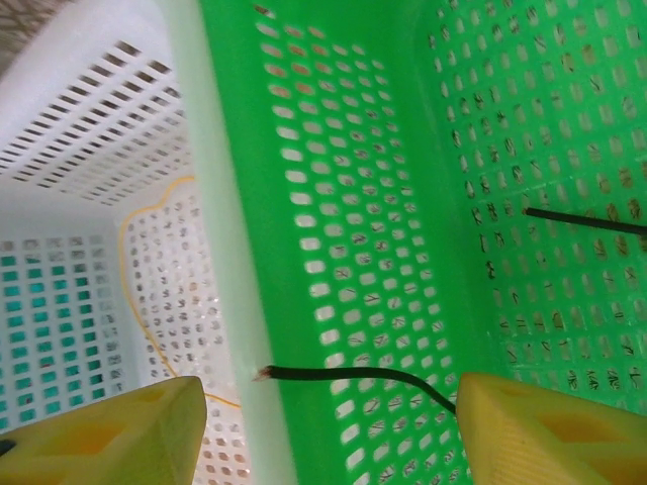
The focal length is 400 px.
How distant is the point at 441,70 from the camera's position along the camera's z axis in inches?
6.86

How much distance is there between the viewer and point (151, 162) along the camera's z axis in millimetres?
249

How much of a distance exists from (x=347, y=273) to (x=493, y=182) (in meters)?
0.080

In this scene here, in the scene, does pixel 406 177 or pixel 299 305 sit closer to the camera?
pixel 299 305

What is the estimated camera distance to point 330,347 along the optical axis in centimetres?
11.7

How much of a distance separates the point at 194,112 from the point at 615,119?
0.144 meters

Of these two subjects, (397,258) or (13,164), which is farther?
(13,164)

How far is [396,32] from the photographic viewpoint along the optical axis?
17.4 centimetres

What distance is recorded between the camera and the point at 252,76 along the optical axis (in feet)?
0.389

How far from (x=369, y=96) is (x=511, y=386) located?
0.403ft

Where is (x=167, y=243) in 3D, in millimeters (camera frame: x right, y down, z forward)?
(-114, 1, 282)

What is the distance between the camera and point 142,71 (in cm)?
17.0

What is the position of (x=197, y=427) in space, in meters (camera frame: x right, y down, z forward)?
(-0.029, 0.042, 0.089)

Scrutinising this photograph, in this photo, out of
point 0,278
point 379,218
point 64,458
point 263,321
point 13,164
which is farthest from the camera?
point 0,278

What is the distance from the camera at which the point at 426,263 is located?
0.163m

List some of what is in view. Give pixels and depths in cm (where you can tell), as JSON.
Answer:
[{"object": "black cable", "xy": [354, 373]}, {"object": "green basket", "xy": [259, 202], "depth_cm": 11.0}]

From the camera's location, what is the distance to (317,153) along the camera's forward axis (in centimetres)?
13.3

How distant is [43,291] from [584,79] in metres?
0.334
